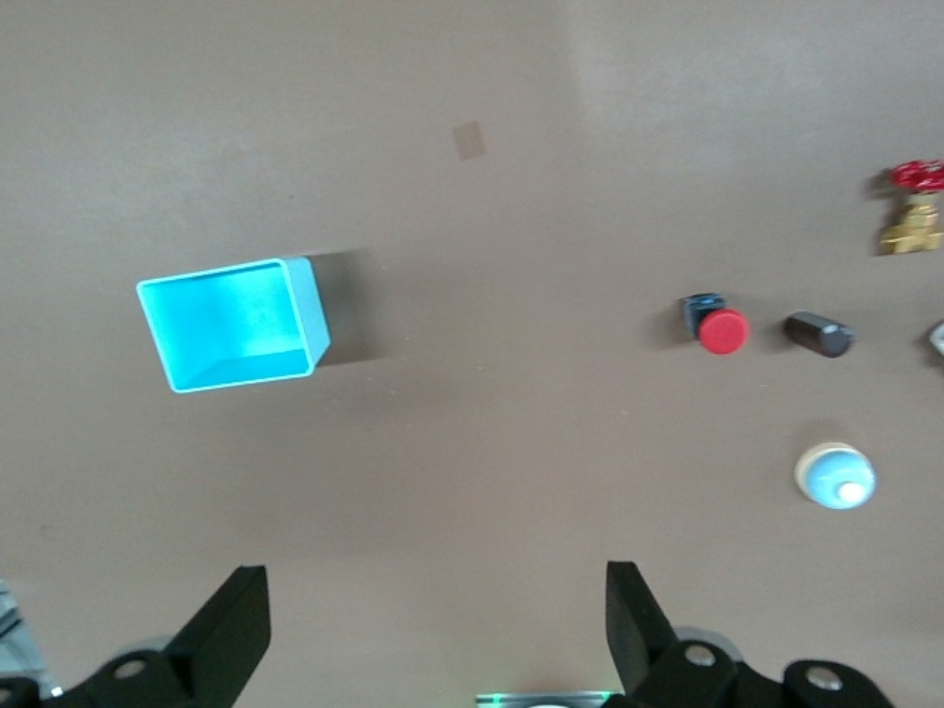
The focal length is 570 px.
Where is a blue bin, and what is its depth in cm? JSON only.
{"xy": [233, 325], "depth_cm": 58.9}
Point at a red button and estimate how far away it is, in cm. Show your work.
Location: (726, 328)
Endpoints: (699, 331), (748, 331)
Span in the image = 748 - 699 = 49 px
Physical span ≈ 3.8 cm
Depth = focal length * physical span / span in the image = 570 * 3.8 / 49 = 44.2 cm
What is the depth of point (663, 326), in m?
0.544
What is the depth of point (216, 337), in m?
0.592
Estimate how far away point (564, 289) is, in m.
0.542
